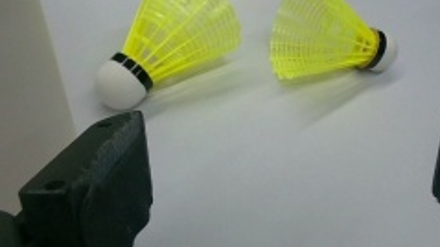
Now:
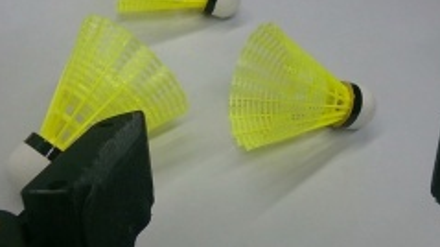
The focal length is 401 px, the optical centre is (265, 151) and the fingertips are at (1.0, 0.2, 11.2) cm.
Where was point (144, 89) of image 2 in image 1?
[209, 18]
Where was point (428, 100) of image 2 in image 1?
out of view
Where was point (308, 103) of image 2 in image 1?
[339, 44]
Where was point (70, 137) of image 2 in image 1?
[149, 55]
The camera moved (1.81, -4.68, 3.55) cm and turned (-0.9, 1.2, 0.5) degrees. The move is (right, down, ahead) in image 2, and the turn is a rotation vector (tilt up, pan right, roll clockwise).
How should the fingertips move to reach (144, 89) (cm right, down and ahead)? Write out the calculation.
In image 1: (209, 18)
Lens distortion: small
Without the rotation = (209, 18) rotated by (0.9, -1.2, -0.5) degrees = (199, 11)
Disparity in y = 11 - 89 = -78 px
Pixels from centre = 11 - 151 = -140 px
Depth = (focal length × move down - pixels from centre × move ahead) / disparity = (401 × (-4.68) - (-140) × 3.55) / (-78) = (-1876.68 - (-497)) / (-78) = -1379.68 / (-78) = 17.7 cm
Right of the camera = (x - centre x) × depth / focal length = (144 - 265) × 17.7 / 401 = -5.3 cm
Down from the camera = (y - centre y) × depth / focal length = (89 - 151) × 17.7 / 401 = -2.7 cm
From the fingertips = (right, down, depth) - fingertips = (-5.3, -2.7, 17.7) - (1.0, 0.2, 11.2) = (-6.3, -2.9, 6.5) cm
Between the fingers? no
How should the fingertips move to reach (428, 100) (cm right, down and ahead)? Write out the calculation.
In image 1: out of view, so can't triangulate
Depth by eye ≈ 27.7 cm
Right of the camera = (x - centre x) × depth / focal length = (428 - 265) × 27.7 / 401 = 11.3 cm
Down from the camera = (y - centre y) × depth / focal length = (100 - 151) × 27.7 / 401 = -3.5 cm
From the fingertips = (right, down, depth) - fingertips = (11.3, -3.5, 27.7) - (1.0, 0.2, 11.2) = (10.3, -3.7, 16.5) cm
Between the fingers? no
